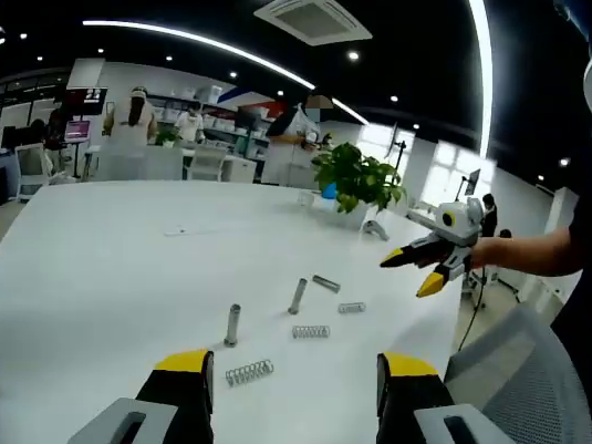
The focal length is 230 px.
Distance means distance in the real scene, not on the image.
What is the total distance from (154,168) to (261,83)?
5118 mm

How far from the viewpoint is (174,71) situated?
146.52 inches

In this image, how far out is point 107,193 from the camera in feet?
2.091

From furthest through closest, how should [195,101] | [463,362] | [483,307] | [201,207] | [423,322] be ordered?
1. [195,101]
2. [483,307]
3. [201,207]
4. [423,322]
5. [463,362]

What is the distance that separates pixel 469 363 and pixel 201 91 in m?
5.608

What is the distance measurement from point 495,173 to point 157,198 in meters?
5.449

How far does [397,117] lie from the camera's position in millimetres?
4597

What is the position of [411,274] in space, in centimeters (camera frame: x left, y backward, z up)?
(-33.6, -61.4, -14.6)

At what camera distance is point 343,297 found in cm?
41.3

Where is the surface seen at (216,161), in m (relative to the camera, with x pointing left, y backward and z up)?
(1.035, -2.877, 0.809)

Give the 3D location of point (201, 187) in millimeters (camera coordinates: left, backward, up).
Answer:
(425, -999, 162)

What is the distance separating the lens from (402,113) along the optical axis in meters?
4.376

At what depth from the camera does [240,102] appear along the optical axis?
507.3 cm

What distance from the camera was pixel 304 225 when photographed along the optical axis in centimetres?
80.7

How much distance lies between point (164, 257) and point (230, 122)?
526.1 cm

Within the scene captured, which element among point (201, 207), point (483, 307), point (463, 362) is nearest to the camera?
point (463, 362)

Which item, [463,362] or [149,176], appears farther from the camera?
[149,176]

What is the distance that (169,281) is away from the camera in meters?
0.322

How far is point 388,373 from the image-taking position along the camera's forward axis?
0.078 metres

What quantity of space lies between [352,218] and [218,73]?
5185mm

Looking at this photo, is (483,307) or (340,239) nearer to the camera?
(340,239)

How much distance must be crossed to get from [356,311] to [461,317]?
96.02 inches
